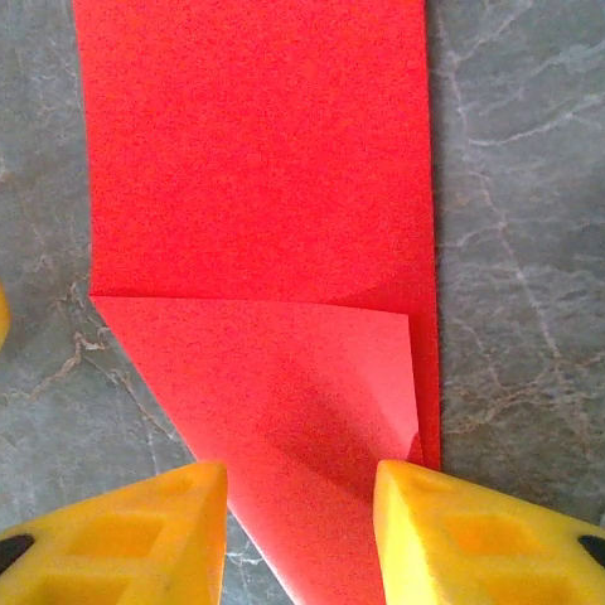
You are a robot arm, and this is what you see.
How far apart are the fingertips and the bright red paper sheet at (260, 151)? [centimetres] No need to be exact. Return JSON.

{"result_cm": 7}

